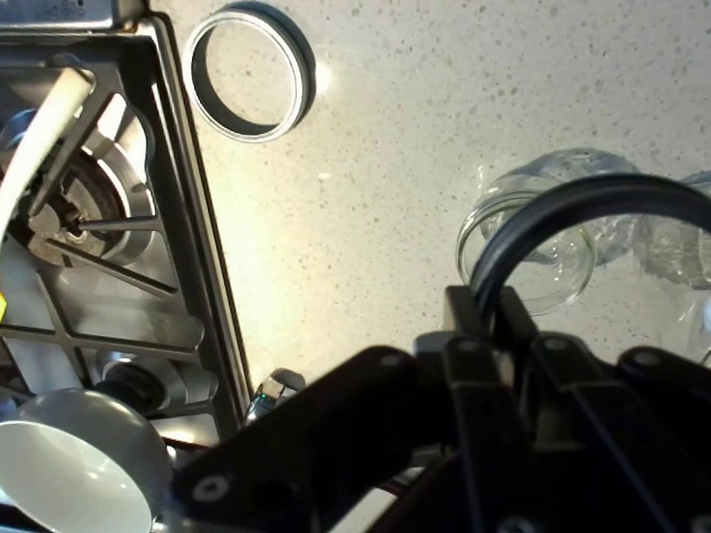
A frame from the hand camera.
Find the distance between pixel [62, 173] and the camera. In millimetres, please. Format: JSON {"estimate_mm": 420}
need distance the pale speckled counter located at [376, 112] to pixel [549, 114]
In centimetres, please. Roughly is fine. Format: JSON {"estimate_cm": 11}
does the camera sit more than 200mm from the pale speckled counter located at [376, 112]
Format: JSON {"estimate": true}
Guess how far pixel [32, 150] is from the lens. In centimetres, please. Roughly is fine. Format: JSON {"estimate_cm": 41}
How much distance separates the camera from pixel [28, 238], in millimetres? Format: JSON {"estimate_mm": 507}
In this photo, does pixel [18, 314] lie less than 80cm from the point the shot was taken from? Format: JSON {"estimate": true}
